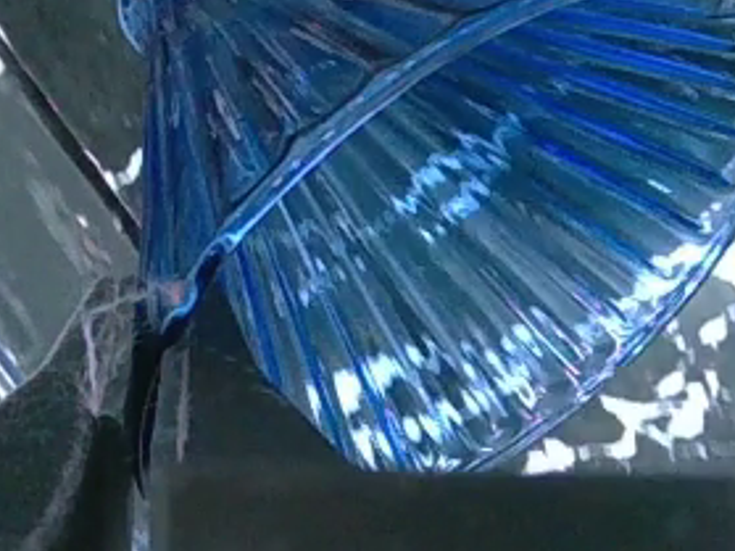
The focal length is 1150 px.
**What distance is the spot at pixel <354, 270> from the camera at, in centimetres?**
17.6 cm

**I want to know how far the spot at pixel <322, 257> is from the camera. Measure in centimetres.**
17.4 cm

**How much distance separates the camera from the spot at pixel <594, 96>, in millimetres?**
166 mm

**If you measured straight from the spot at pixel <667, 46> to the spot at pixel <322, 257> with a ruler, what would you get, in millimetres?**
57 mm

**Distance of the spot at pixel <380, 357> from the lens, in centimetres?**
17.7 cm

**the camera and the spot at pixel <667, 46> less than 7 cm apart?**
no

